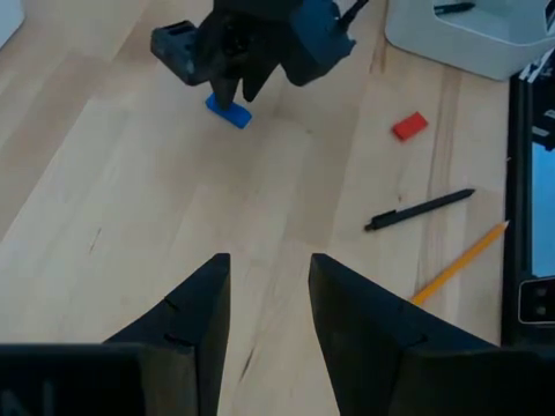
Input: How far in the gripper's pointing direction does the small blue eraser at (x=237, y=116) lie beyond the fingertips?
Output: approximately 32.1 centimetres
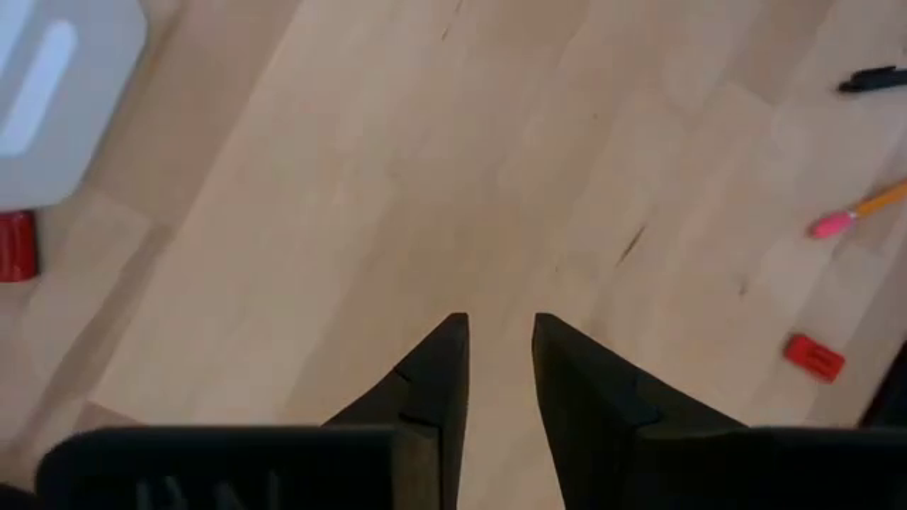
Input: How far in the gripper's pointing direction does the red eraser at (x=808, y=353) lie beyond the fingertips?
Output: approximately 18.1 centimetres
